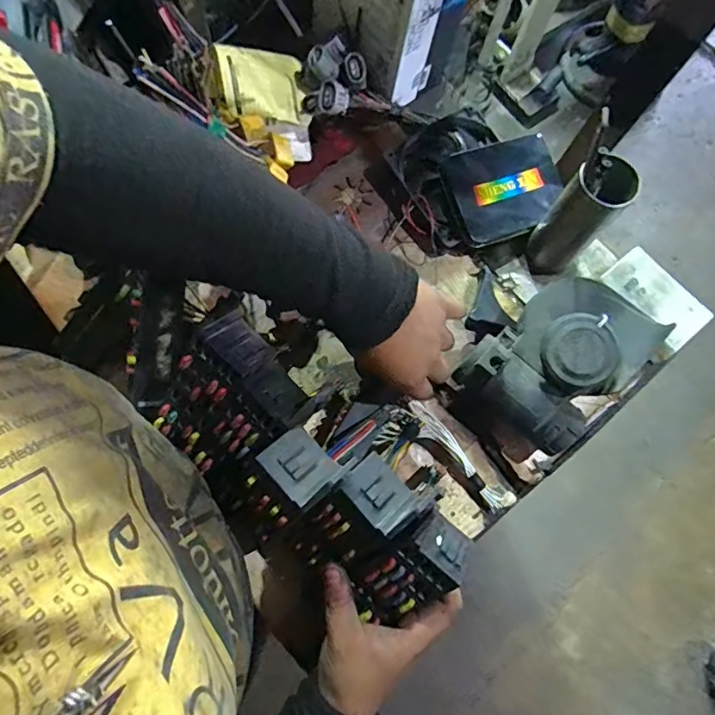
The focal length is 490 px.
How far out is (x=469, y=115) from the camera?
52.2 cm

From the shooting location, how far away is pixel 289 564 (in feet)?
1.410

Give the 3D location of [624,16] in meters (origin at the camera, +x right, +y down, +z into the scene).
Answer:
(0.845, -1.080, 1.564)

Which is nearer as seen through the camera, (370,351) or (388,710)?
(370,351)

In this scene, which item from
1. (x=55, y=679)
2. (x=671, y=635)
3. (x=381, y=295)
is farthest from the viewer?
(x=671, y=635)

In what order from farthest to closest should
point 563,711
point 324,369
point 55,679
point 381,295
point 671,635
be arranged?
point 671,635, point 563,711, point 324,369, point 381,295, point 55,679

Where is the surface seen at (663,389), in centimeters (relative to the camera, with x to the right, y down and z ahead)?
(86.3, 9.1, 139.0)

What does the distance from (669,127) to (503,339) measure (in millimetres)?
1669

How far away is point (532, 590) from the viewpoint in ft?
4.075

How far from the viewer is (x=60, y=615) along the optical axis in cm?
17.6

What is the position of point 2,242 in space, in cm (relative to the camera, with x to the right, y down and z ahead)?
(-13.0, -4.2, 18.1)

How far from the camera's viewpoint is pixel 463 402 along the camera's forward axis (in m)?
0.477

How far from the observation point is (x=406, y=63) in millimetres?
493

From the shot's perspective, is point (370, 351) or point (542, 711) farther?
point (542, 711)

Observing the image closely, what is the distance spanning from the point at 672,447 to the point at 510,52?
1219 millimetres

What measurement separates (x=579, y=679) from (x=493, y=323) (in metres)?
1.148

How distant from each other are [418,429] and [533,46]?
1549 millimetres

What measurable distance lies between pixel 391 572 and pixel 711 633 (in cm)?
140.0

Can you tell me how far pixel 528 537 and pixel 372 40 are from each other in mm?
1234

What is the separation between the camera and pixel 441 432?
0.448 metres

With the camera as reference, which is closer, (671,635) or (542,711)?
(542,711)

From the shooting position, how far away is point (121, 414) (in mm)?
289

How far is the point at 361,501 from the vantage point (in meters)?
0.303
